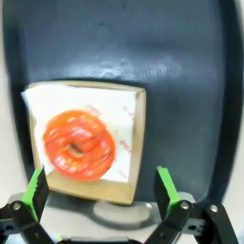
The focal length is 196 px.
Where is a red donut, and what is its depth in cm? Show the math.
Pixel: (79, 144)
Edge pixels: (57, 115), (100, 177)
Apparent size = √((100 − 57)² + (177 − 115)²) = 75 px
Actual size ≈ 9.0 cm
Distance from the camera = focal length × actual size / apparent size = 196 × 9.0 / 75 = 23.5 cm
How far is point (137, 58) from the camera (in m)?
0.211
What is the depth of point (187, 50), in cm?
19.5
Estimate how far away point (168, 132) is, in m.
0.227
